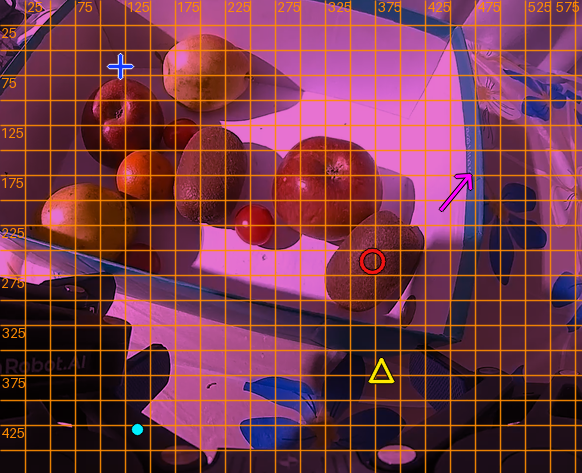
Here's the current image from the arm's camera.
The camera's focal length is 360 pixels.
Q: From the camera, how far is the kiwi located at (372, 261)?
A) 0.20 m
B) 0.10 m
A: A) 0.20 m
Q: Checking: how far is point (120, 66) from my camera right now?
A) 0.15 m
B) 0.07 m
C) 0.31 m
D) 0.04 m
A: C) 0.31 m
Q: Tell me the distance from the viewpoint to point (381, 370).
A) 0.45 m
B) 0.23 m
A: B) 0.23 m
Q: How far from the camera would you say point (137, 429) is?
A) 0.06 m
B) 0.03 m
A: A) 0.06 m
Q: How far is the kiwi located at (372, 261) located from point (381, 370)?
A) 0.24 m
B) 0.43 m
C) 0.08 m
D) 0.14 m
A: C) 0.08 m
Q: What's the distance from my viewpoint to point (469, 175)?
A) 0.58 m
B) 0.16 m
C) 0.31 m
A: B) 0.16 m
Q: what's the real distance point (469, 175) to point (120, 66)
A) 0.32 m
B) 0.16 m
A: A) 0.32 m
